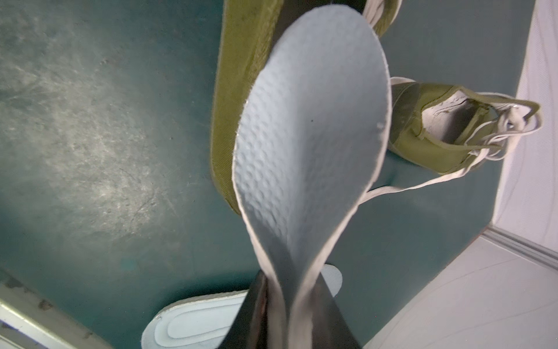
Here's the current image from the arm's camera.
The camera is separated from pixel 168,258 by 18.8 cm.
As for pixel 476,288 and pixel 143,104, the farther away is pixel 476,288.
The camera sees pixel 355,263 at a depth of 32.9 cm.
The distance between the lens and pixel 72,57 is 12.6 cm.
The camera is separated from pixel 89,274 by 16.3 cm.
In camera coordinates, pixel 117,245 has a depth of 16.7 cm.
